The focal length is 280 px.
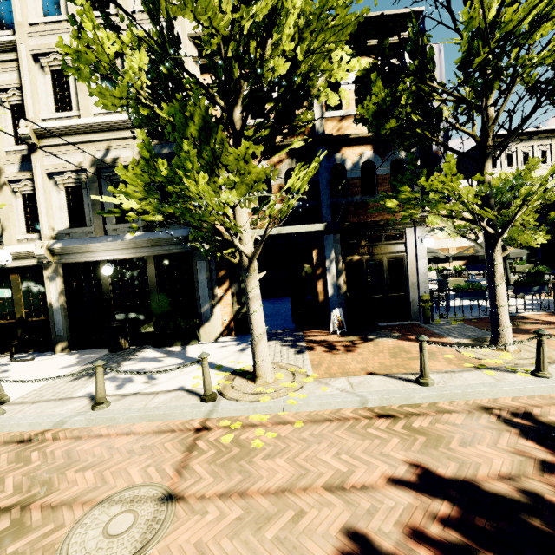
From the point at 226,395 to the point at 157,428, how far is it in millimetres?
1223

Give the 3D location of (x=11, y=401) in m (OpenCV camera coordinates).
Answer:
(-5.51, 2.56, 5.75)

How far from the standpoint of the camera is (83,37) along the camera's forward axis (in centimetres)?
398

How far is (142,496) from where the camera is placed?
314 cm

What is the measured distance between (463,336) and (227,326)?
277 inches

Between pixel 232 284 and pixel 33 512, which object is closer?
pixel 33 512

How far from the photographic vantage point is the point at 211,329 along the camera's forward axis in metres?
9.15

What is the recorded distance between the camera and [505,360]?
18.4ft

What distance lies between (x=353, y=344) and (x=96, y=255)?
8516 mm

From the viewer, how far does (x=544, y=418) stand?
3.92 metres

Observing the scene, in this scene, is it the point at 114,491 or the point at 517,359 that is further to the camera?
the point at 517,359

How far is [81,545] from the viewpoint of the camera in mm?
2625

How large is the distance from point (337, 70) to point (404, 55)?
5.29 meters

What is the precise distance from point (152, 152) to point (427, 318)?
8.81 metres

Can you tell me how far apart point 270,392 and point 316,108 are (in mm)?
8616

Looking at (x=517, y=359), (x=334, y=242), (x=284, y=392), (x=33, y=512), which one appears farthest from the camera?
(x=334, y=242)

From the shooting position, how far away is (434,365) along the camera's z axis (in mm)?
5762

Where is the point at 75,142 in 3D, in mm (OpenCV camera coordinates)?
(-6482, -4335, 8922)

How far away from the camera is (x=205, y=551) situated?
97.3 inches

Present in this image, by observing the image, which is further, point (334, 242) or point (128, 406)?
point (334, 242)

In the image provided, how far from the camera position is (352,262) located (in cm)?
956

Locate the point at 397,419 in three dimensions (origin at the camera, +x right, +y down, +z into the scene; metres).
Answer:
(1.82, 2.15, 4.20)

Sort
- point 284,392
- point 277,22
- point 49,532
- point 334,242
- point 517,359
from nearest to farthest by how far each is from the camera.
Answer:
point 49,532, point 277,22, point 284,392, point 517,359, point 334,242
